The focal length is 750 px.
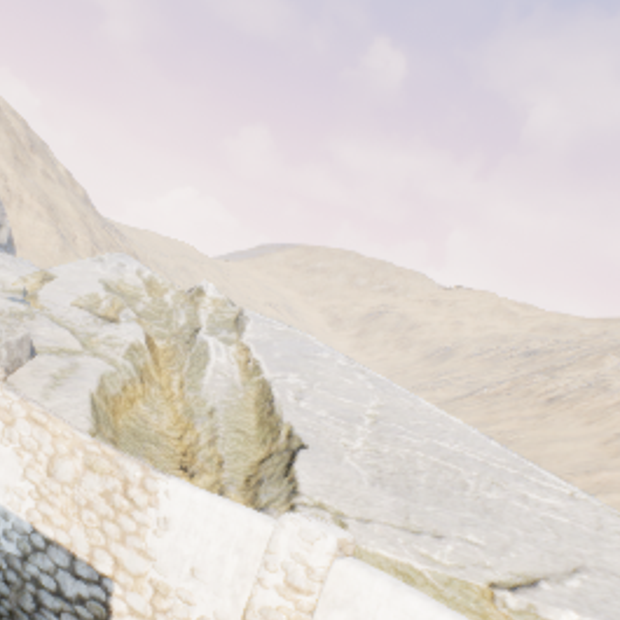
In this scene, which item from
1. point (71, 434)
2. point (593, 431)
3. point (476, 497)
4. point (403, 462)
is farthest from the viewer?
point (593, 431)

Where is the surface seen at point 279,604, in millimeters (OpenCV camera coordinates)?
(-335, 3118, 7655)

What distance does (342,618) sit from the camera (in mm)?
7482

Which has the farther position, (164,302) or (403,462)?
(164,302)

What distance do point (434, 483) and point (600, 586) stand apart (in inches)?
111

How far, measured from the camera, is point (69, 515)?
943cm

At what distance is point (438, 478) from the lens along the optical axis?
12.4 metres

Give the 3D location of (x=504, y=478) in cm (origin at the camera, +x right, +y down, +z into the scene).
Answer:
(302, 280, 1271)

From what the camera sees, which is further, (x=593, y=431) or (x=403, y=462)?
(x=593, y=431)

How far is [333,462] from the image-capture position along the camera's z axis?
12.5 m

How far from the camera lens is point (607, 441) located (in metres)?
67.4

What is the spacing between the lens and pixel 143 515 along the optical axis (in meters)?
8.89

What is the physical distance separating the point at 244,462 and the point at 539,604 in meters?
5.49

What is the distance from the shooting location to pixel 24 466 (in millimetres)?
10021

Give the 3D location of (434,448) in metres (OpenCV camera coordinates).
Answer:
(2.03, 2.46, 13.44)

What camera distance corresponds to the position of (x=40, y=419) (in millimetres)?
10091

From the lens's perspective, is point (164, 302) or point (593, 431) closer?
point (164, 302)

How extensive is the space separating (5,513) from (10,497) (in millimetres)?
250

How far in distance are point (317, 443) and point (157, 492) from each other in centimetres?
464

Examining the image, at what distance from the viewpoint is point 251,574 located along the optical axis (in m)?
8.04

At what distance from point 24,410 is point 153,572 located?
3.30m

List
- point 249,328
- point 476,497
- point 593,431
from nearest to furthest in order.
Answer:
point 476,497 → point 249,328 → point 593,431

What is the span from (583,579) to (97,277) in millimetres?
16197
